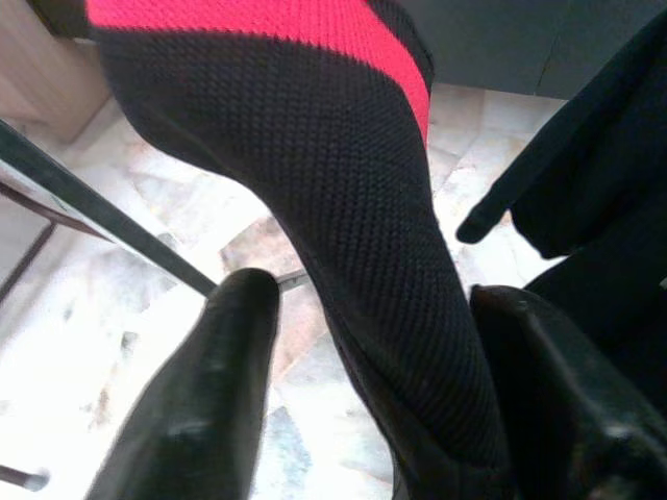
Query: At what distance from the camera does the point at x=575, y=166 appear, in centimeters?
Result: Around 27 cm
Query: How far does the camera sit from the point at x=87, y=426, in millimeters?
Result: Around 787 mm
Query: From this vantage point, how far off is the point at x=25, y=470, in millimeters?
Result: Around 760 mm
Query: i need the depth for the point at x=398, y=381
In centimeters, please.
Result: Around 6 cm
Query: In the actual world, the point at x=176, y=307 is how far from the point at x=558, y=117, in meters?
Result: Around 0.80 m
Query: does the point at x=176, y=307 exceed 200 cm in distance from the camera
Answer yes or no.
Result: No
